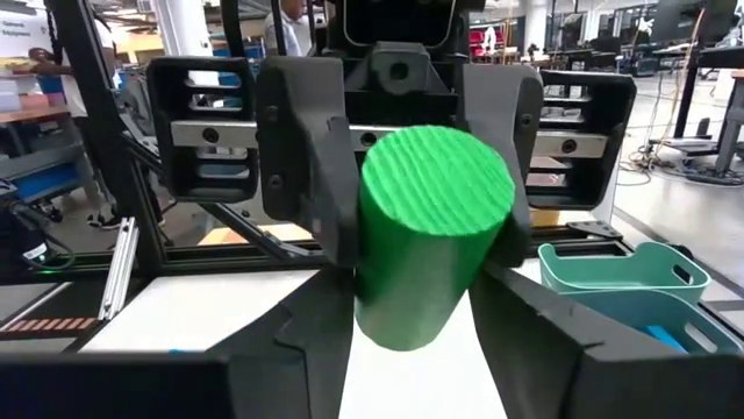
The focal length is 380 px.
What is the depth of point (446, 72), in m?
0.153
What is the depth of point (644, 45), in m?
3.835
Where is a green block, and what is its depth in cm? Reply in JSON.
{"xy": [437, 184], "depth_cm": 7.3}
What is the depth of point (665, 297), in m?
0.373
